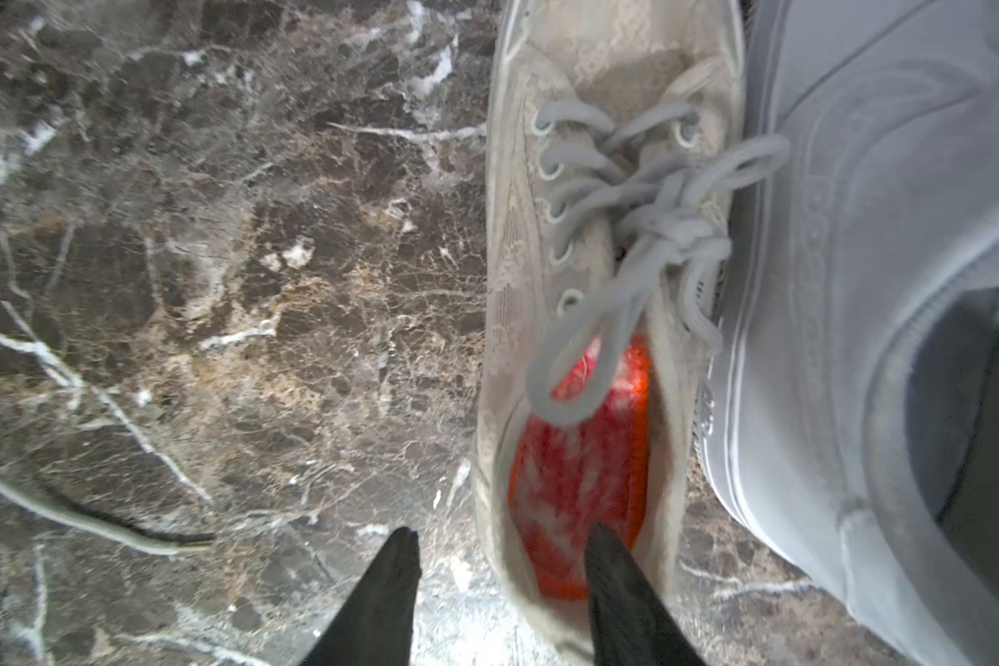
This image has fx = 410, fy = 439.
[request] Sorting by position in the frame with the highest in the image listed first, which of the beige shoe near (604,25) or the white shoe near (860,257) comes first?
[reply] the beige shoe
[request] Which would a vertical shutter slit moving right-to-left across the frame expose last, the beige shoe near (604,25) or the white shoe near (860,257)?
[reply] the beige shoe
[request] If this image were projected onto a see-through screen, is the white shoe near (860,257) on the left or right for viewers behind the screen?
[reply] left
